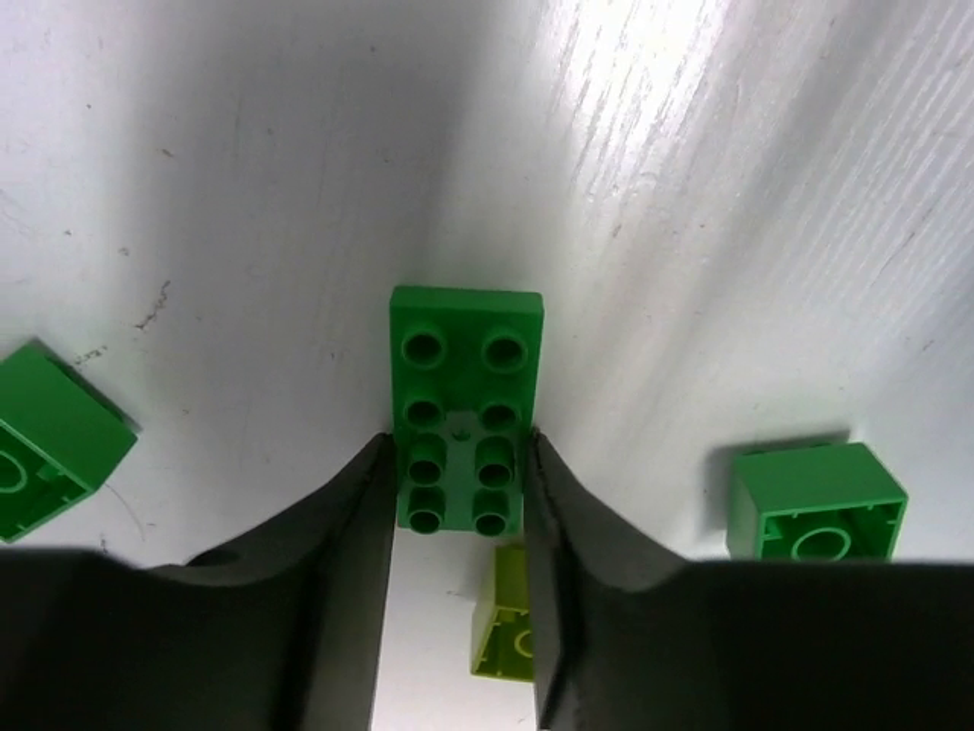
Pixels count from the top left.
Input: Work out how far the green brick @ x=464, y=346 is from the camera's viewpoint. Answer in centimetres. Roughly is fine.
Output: It's 12 centimetres away.
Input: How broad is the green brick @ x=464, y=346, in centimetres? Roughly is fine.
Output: Just about 3 centimetres.
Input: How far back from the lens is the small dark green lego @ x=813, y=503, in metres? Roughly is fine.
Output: I'd estimate 0.13 metres.
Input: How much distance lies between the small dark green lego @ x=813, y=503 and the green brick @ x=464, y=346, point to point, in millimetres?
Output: Close to 83 millimetres.
